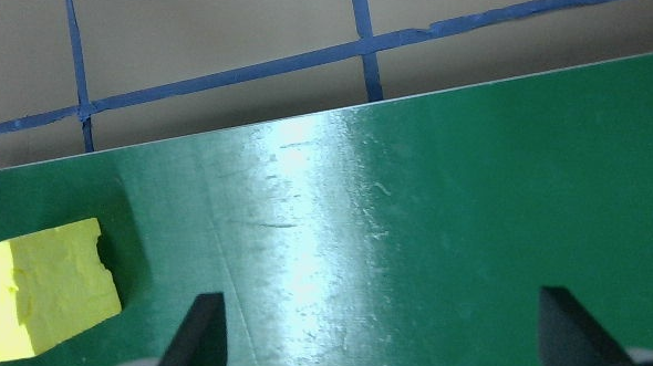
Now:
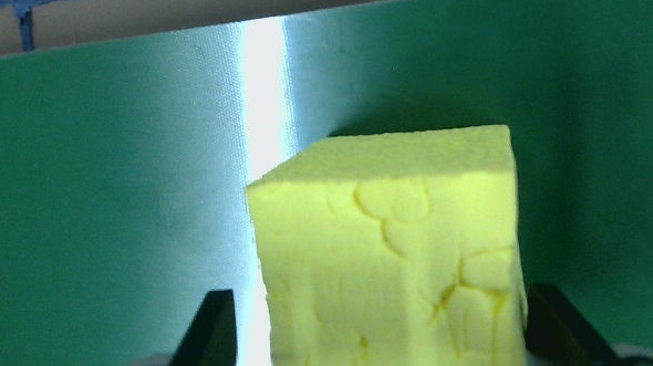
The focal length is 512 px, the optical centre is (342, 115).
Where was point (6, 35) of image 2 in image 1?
[74, 134]
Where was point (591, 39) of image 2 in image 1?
[412, 135]
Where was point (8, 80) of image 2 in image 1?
[82, 170]
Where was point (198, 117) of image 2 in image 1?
[198, 189]
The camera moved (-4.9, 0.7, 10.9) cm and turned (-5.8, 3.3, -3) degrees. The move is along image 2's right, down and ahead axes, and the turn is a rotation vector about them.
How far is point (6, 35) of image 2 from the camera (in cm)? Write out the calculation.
Match in image 1: (74, 134)
Lens distortion: small
With the camera's turn undone = (74, 134) rotated by (5.8, -3.3, 3) degrees = (35, 67)
Parallax in y = 67 - 35 = 32 px
Pixels from centre = 67 - 115 = -48 px
Depth = (focal length · move down - pixels from centre · move ahead) / parallax = (512 · 0.7 - (-48) · 10.9) / 32 = (358.4 - (-523.2)) / 32 = 881.6 / 32 = 27.6 cm
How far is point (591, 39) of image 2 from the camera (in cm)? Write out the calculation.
Match in image 1: (412, 135)
Lens distortion: small
With the camera's turn undone = (412, 135) rotated by (5.8, -3.3, 3) degrees = (382, 86)
Parallax in x = 382 - 591 = -209 px
Pixels from centre = 382 - 342 = 40 px
Depth = (focal length · move right - pixels from centre · move ahead) / parallax = (512 · (-4.9) - 40 · 10.9) / (-209) = (-2508.8 - 436) / (-209) = -2944.8 / (-209) = 14.1 cm
